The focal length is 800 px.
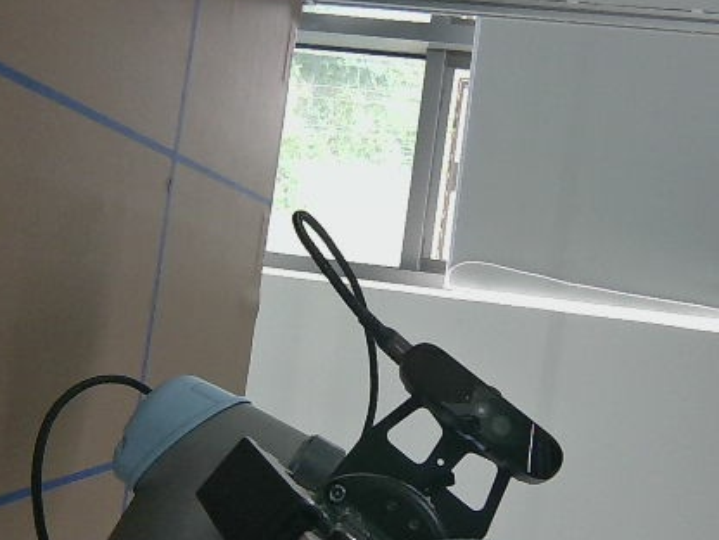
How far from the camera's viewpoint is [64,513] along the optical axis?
923 mm

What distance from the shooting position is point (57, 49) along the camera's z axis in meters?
0.810

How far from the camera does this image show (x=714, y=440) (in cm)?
226.9

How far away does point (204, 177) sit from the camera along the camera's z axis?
1169 mm

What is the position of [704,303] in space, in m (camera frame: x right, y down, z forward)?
(1.025, 0.100, 2.311)

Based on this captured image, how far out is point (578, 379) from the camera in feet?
7.788

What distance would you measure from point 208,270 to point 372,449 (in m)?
0.871

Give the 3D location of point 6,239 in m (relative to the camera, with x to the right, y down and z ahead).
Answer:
(-0.324, -0.027, 0.771)

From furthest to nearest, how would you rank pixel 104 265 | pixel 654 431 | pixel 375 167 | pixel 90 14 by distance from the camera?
pixel 375 167, pixel 654 431, pixel 104 265, pixel 90 14

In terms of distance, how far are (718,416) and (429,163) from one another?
1.241 m

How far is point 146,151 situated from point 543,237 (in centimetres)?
165.7

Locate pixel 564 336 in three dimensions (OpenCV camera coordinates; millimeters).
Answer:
(622, 202, 2392)

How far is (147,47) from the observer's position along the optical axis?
3.200ft

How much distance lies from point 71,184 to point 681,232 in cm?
194.2

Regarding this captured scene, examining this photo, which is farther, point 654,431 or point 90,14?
point 654,431

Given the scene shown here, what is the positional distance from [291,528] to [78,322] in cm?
70.7

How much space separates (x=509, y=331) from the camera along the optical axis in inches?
95.92

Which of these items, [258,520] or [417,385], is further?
[417,385]

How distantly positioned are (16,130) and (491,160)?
188.3cm

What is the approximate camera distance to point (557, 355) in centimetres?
239.4

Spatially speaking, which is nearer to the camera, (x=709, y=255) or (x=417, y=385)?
(x=417, y=385)

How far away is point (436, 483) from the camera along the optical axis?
38.1cm

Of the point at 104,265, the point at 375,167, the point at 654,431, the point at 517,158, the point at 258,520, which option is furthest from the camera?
the point at 375,167
